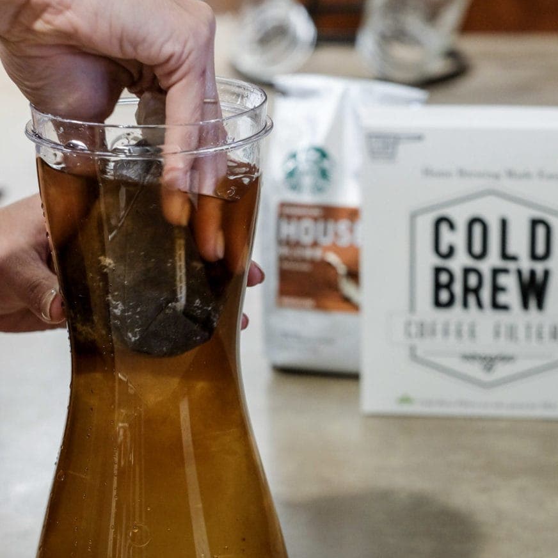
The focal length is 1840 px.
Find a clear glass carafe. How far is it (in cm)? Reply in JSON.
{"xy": [157, 436], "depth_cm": 78.5}
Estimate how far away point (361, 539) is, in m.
0.94
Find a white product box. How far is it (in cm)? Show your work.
Position in the image: (493, 262)
Endpoints: (487, 415), (496, 107)
Apparent span = √((496 - 487)² + (415 - 107)²) = 308 px
True span ≈ 17.8 cm
Depth = focal length · true span / apparent span = 1840 · 17.8 / 308 = 106.3 cm
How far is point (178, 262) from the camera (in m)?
0.77
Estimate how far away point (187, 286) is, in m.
0.77
